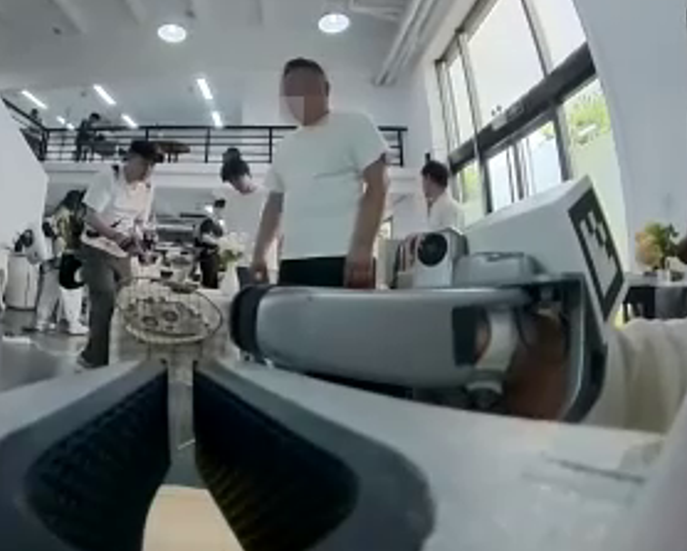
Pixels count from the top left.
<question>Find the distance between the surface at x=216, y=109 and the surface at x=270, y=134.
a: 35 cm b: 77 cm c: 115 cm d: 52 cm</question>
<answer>c</answer>
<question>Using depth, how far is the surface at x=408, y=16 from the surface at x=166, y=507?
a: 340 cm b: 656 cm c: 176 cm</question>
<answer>b</answer>
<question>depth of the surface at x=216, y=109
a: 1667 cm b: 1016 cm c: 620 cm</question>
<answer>c</answer>
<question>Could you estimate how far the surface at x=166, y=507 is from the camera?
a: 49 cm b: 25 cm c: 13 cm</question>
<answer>a</answer>
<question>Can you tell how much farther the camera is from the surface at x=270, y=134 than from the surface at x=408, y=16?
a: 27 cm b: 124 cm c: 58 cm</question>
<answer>b</answer>
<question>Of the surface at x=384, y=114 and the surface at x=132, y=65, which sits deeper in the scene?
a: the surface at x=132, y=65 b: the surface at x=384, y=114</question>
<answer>b</answer>
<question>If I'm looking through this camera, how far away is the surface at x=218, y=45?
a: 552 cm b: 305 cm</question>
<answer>a</answer>
